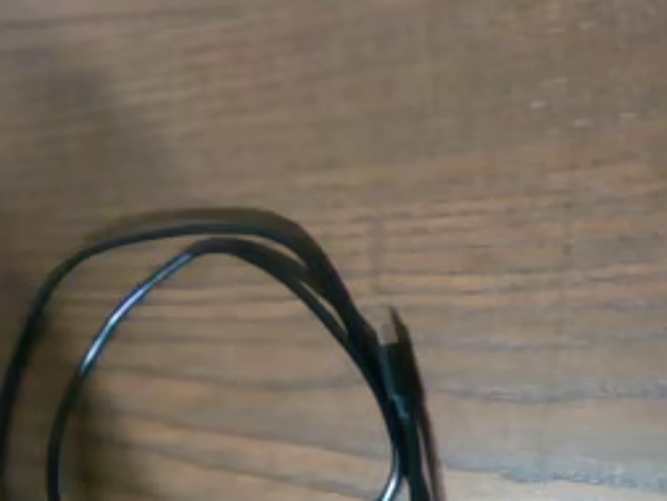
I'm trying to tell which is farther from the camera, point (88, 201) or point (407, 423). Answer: point (88, 201)
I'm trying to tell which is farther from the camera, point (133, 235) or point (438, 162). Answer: point (133, 235)
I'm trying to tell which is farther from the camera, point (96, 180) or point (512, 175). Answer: point (96, 180)
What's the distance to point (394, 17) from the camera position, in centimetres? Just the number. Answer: 30.1
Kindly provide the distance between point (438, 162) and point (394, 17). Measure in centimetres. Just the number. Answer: 5.3
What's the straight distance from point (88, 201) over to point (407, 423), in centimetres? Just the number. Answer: 16.0
